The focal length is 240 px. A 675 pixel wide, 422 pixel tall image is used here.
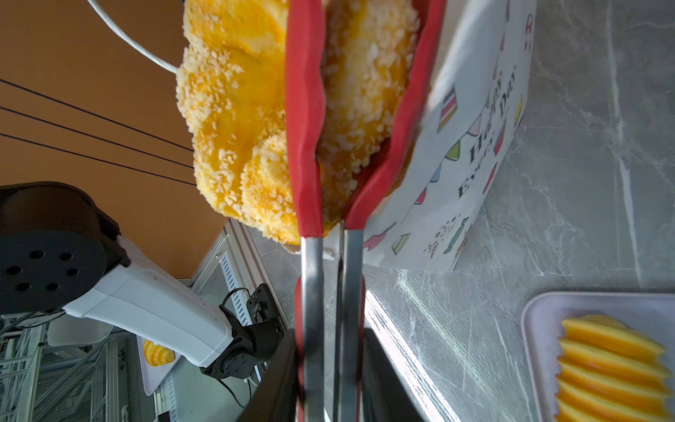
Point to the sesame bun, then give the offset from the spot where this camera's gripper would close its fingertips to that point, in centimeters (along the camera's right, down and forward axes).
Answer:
(226, 109), offset (-4.2, -8.7, -0.1)

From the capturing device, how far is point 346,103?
0.243 ft

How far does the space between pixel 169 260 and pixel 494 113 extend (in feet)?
2.444

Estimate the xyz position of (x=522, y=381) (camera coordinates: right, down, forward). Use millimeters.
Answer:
(201, 171, 247)

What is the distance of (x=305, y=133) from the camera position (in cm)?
6.7

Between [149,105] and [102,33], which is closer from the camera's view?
[102,33]

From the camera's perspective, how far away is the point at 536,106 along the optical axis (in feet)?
0.929

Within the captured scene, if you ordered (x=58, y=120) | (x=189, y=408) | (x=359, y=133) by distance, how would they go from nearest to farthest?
(x=359, y=133) < (x=58, y=120) < (x=189, y=408)

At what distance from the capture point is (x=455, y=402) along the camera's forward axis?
10.91 inches

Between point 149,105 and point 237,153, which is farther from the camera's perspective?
point 149,105

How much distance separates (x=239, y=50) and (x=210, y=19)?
0.014m

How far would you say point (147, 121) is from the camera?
401 millimetres

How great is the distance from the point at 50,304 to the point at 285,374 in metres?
0.214

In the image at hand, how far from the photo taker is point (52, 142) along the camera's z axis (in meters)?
0.357

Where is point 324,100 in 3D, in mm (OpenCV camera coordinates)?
(-2, -28, 66)

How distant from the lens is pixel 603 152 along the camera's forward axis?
0.242 m

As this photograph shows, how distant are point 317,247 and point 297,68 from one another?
0.160 feet

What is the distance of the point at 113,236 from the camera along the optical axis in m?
0.219
